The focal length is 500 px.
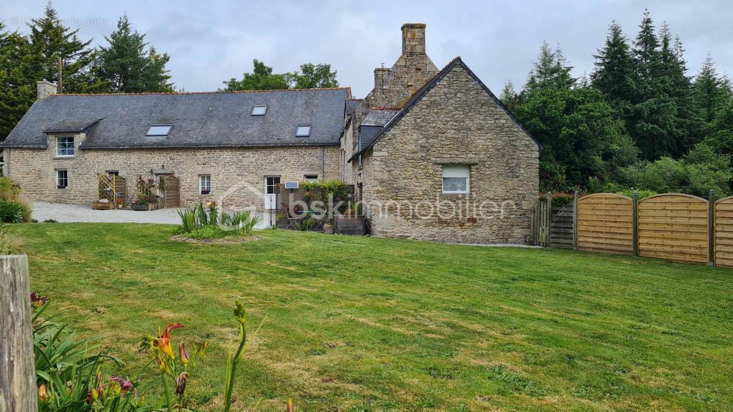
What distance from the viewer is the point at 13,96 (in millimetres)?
35781

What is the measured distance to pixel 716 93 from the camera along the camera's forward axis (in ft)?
120

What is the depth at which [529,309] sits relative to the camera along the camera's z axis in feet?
22.1

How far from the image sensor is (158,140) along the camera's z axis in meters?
26.2

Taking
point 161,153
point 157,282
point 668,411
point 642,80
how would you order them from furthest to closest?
point 642,80 > point 161,153 > point 157,282 > point 668,411

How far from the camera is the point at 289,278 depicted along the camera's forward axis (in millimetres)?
8219

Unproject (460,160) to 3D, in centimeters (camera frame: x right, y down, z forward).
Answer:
(304, -146, 1611)

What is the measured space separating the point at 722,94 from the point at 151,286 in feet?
137

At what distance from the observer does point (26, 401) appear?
1.70 m

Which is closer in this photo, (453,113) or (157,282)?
(157,282)

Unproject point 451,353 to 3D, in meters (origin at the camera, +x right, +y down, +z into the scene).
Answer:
(0.80, 1.39, 4.71)

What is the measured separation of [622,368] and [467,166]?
12.2 m

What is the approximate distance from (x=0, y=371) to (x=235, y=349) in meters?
3.23

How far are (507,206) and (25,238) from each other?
13.2 metres

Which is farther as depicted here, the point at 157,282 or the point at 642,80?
the point at 642,80

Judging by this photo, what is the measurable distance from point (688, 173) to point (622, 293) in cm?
2012

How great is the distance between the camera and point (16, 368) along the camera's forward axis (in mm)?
1668

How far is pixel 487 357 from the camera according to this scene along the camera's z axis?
4613mm

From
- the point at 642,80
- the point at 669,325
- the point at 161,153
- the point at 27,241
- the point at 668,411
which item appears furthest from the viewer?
the point at 642,80

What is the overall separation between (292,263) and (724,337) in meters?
6.77

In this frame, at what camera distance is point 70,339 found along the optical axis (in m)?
3.19

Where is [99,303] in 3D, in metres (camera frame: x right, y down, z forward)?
(-3.25, 1.18, 6.06)

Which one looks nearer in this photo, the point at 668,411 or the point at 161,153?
the point at 668,411
